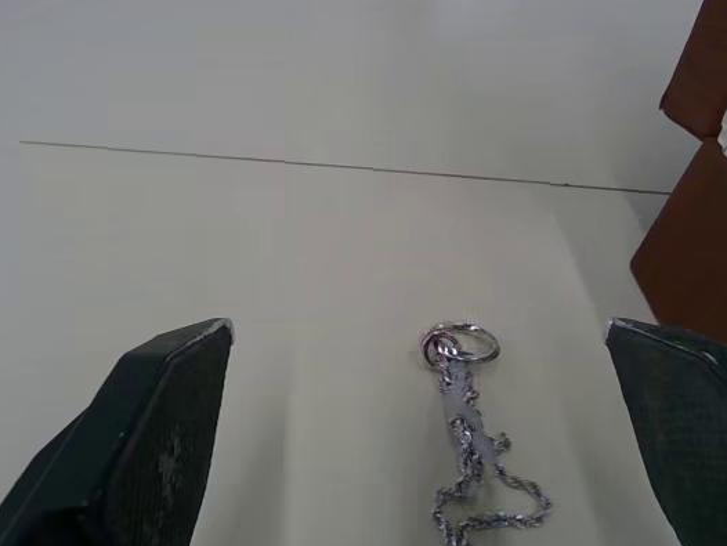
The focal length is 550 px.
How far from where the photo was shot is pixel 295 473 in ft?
0.412

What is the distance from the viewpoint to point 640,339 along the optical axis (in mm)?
86

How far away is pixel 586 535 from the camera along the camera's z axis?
121 millimetres

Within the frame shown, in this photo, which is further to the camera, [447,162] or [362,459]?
[447,162]

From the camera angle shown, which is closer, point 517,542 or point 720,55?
point 517,542

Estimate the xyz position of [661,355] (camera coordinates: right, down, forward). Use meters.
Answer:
(0.045, 0.012, 0.080)

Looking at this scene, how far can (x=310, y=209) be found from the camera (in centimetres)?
20.0

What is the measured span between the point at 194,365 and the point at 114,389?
1.4cm

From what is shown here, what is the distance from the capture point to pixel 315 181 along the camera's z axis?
0.699 ft

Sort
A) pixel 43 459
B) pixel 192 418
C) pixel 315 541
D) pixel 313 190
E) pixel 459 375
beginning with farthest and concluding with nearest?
pixel 313 190 > pixel 459 375 > pixel 315 541 > pixel 192 418 > pixel 43 459

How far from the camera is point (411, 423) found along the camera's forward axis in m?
0.138

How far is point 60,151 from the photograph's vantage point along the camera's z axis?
0.212 meters

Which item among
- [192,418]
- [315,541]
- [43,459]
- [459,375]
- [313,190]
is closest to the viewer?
[43,459]

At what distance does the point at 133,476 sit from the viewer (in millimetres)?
61

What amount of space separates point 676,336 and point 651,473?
0.022 metres

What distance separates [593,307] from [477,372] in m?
0.052

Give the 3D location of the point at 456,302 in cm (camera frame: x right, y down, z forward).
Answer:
(2.9, 0.9, 17.2)

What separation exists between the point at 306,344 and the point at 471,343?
0.048 metres

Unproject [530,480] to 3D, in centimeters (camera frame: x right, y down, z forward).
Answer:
(4.0, 5.0, 12.9)

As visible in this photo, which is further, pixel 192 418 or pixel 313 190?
pixel 313 190

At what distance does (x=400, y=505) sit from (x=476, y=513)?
17mm

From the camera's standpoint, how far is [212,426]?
0.091 metres

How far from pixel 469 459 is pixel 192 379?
0.255 ft
